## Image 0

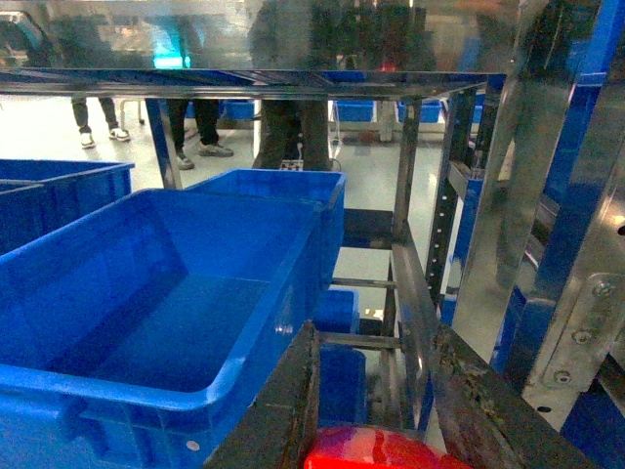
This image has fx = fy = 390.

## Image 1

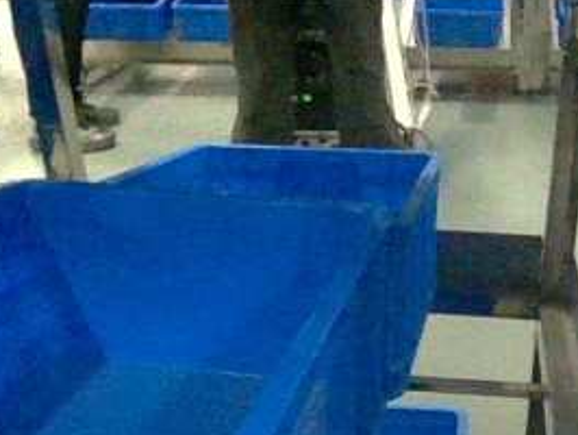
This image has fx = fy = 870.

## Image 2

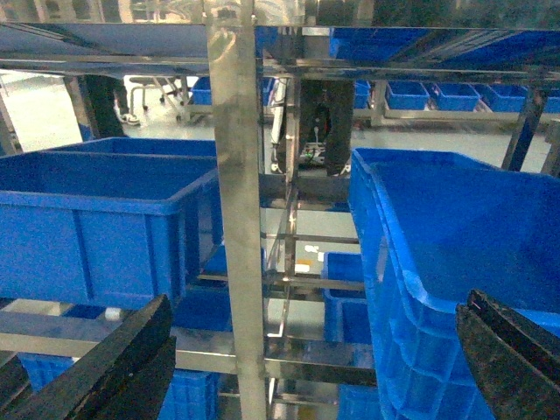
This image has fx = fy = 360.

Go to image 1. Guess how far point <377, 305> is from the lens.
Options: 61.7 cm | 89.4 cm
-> 61.7 cm
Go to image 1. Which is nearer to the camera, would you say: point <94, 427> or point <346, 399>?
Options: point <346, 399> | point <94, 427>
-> point <346, 399>
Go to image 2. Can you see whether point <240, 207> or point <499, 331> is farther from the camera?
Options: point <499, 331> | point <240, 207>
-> point <240, 207>
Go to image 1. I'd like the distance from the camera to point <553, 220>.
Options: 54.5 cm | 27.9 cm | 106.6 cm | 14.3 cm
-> 106.6 cm
